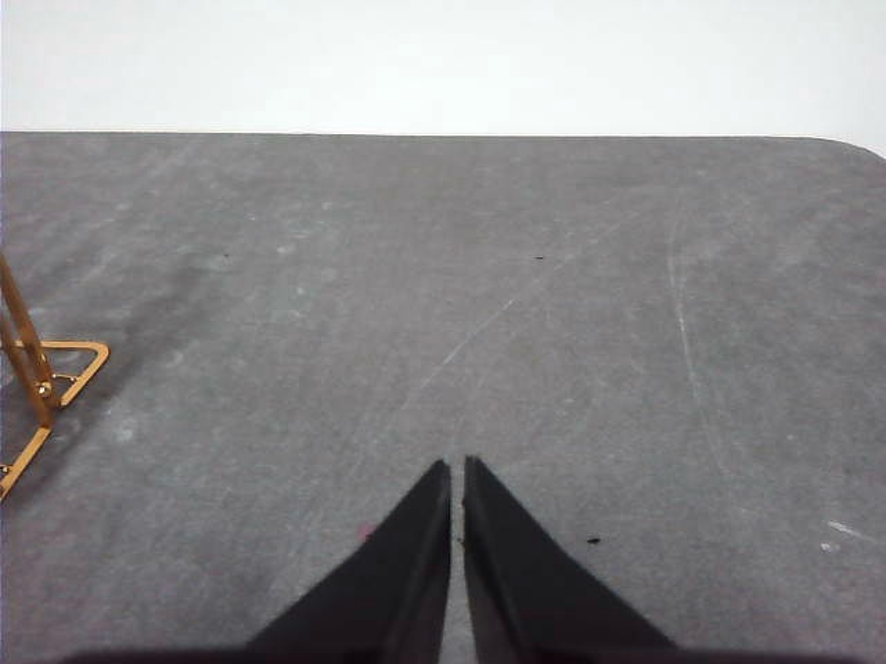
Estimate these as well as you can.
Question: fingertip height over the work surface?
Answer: 150 mm

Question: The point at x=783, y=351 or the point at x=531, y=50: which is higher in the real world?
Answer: the point at x=531, y=50

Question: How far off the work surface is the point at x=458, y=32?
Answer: 82 mm

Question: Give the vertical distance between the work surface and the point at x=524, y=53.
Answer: 62 mm

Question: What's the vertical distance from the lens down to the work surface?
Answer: 251 mm

